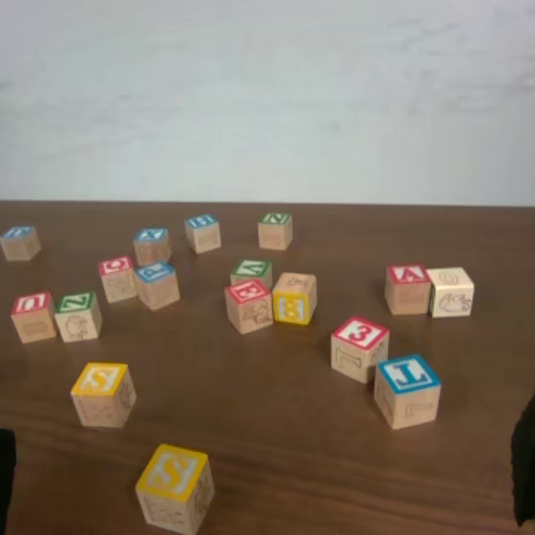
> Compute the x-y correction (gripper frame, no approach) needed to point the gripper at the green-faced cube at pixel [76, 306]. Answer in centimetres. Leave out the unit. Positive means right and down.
-14.1, 13.1
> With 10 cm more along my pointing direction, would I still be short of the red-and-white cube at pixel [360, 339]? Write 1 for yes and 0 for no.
1
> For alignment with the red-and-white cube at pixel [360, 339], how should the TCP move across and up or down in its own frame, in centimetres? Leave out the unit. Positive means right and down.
8.3, 11.5
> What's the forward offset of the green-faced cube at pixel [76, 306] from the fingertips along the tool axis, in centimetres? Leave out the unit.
28.6
